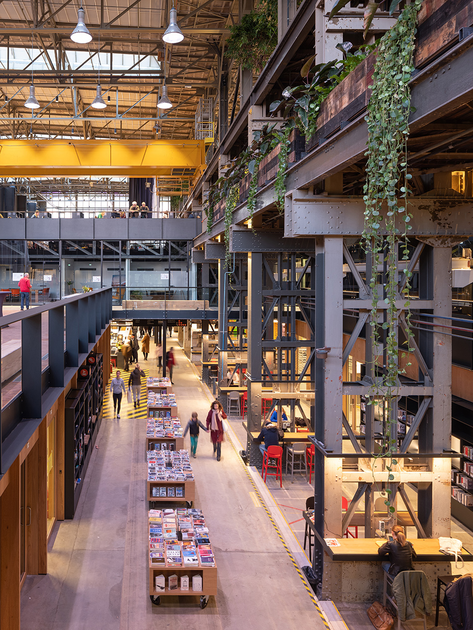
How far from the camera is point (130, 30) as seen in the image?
1568 cm

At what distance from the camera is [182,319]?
25.6 meters

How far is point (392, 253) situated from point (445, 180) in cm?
259

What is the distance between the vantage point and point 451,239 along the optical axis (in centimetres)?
707

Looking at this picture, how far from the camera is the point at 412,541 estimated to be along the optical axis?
23.4 ft

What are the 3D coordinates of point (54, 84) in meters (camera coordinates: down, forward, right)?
(-8.37, 19.64, -6.63)

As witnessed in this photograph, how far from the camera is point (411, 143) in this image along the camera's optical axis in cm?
490

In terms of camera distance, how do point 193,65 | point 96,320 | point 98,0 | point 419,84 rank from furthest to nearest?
point 193,65 → point 98,0 → point 96,320 → point 419,84

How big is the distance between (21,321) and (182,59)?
1915cm

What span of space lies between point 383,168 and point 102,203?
193 ft

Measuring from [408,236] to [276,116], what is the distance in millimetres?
4905

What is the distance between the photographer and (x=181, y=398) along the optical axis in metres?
20.8

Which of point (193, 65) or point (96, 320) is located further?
point (193, 65)

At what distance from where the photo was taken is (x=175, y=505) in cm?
1093

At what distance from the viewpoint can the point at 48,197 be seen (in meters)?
55.1

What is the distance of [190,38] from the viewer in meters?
18.2

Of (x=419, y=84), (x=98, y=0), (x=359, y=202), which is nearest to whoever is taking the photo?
(x=419, y=84)

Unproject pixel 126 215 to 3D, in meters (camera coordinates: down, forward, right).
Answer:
(-5.28, 28.55, -5.80)

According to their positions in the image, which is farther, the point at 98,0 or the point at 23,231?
the point at 23,231

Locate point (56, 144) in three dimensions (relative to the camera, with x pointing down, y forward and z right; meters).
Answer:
(-6.47, 20.55, -6.84)

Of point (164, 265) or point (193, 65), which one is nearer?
point (193, 65)

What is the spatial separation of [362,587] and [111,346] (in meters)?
25.1

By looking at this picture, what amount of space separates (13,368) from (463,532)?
29.6 ft
